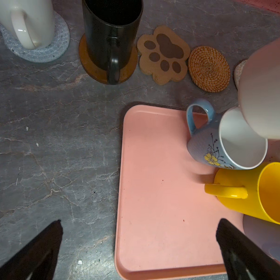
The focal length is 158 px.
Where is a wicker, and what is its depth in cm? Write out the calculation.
Pixel: (209, 69)
Endpoints: (201, 45), (216, 92)
Size in the image = √((216 − 201)² + (92 − 45)²) = 49 px
True size ≈ 10.8 cm
Depth = focal length × true size ÷ size in the image = 158 × 10.8 ÷ 49 = 34.8 cm
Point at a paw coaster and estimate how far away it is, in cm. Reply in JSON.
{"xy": [164, 54], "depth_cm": 33.1}
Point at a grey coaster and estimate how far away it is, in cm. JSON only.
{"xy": [42, 55], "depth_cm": 27.2}
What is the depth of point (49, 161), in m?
0.25
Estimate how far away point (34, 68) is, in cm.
27.1
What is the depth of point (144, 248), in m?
0.26
